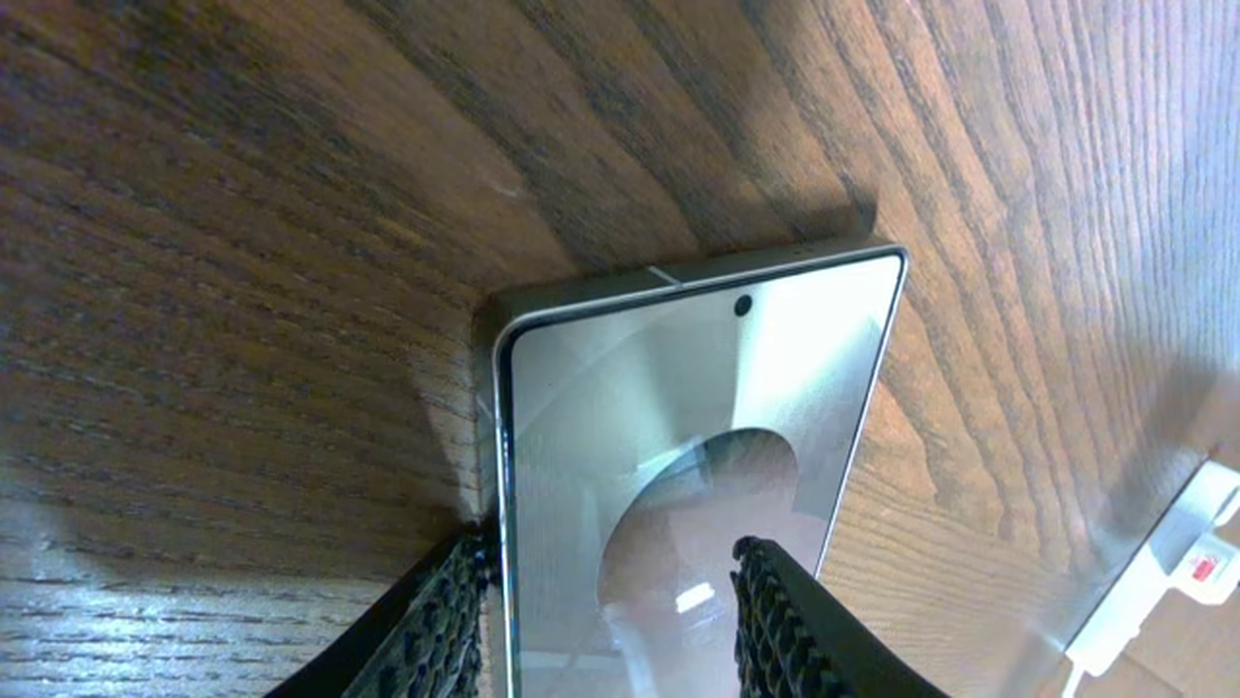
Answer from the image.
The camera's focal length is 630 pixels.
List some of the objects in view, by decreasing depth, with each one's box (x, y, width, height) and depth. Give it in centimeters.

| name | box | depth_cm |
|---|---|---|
| white plastic object | [1064, 461, 176, 235] | 52.0 |
| silver hard drive | [479, 240, 430, 456] | 9.2 |

